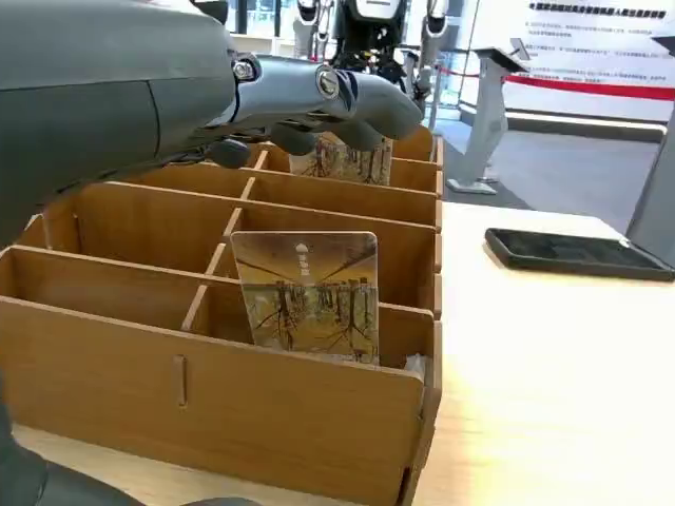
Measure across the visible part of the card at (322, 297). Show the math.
Actual size ≈ 5.1 cm
Edges: (244, 297), (378, 297)
Size in the image = 378 - 244 = 134 px
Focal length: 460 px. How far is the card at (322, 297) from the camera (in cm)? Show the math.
Depth = focal length * actual size / size in the image = 460 * 5.1 / 134 = 17.5 cm
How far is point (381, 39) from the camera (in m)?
2.125
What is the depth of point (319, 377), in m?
0.168
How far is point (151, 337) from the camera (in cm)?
17.6
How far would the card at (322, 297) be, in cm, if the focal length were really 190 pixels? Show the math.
Depth = focal length * actual size / size in the image = 190 * 5.1 / 134 = 7.2 cm
